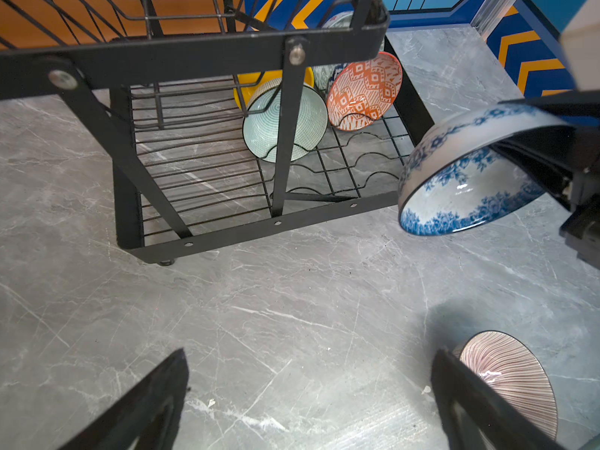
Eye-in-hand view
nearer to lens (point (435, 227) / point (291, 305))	Point (435, 227).
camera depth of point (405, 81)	38.4 cm.
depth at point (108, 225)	32.3 cm.
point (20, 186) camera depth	32.6 cm.
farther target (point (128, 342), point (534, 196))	Point (128, 342).
